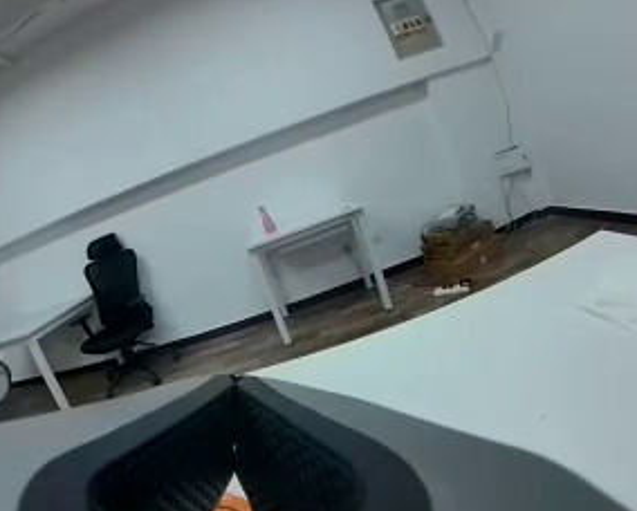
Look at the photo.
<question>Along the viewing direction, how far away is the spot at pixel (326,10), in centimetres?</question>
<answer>~199.6 cm</answer>
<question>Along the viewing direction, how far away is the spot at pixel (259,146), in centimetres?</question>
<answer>~220.8 cm</answer>
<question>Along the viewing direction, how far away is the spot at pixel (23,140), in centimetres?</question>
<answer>~186.9 cm</answer>
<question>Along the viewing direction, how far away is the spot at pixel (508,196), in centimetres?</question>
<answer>~243.6 cm</answer>
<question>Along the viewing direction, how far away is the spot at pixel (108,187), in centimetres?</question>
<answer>~206.6 cm</answer>
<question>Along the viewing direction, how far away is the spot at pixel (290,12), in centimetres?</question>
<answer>~196.8 cm</answer>
